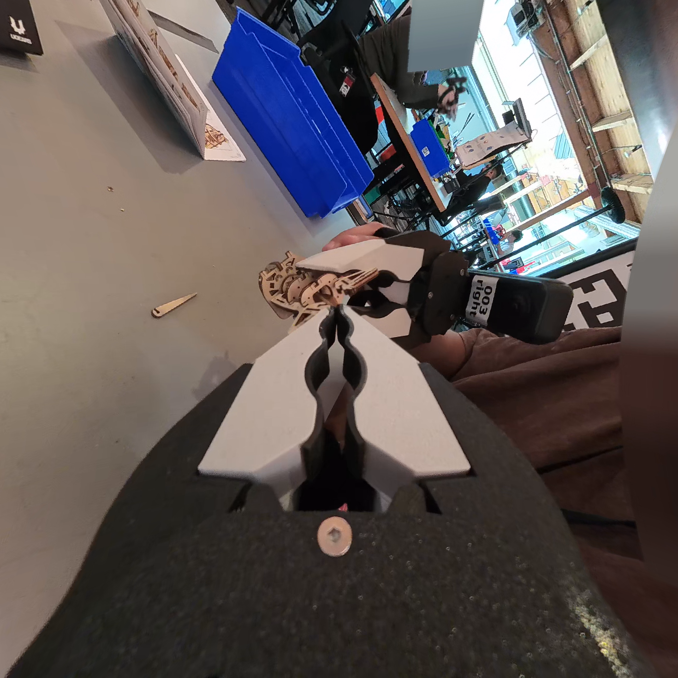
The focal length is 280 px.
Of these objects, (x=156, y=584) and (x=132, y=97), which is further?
(x=132, y=97)

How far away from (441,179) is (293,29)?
8.639 feet

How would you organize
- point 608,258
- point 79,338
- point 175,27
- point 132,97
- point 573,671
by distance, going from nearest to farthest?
point 573,671 → point 79,338 → point 132,97 → point 175,27 → point 608,258

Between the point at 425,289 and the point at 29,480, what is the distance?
290 millimetres

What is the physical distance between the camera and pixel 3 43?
232 millimetres

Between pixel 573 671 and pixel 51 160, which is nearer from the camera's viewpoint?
pixel 573 671

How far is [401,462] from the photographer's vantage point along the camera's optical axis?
0.216ft

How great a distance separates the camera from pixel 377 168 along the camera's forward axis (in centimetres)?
165.5

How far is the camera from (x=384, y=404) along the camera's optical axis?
8.1 centimetres

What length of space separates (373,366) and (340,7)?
243.9 cm

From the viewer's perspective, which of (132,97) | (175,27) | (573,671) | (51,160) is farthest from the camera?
(175,27)

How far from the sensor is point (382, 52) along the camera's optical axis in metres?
1.673

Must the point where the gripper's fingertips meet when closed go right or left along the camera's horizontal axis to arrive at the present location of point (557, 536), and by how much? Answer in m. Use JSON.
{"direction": "right", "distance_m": 0.041}

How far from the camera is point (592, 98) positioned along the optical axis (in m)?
4.659

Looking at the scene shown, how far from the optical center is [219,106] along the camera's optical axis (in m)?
0.461

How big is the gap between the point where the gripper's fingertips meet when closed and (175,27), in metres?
0.618

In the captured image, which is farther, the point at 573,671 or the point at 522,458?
the point at 522,458

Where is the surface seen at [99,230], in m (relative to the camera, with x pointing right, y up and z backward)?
(-0.210, 0.095, -0.250)

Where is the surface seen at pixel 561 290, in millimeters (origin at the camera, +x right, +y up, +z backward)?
(145, 31, -185)

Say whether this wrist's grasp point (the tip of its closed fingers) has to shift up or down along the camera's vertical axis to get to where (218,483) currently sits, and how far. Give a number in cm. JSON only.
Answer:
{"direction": "down", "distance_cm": 4.6}

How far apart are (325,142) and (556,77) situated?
22.155ft

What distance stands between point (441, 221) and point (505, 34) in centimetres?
382.8

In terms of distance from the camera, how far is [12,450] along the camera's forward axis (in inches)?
6.58

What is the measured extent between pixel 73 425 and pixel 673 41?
15.823 ft

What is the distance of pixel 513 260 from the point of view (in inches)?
186.52

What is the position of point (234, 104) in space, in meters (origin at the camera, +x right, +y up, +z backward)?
(-0.177, 0.398, -0.482)

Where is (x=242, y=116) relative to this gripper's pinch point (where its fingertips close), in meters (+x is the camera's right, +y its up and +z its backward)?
(-0.166, 0.367, -0.335)
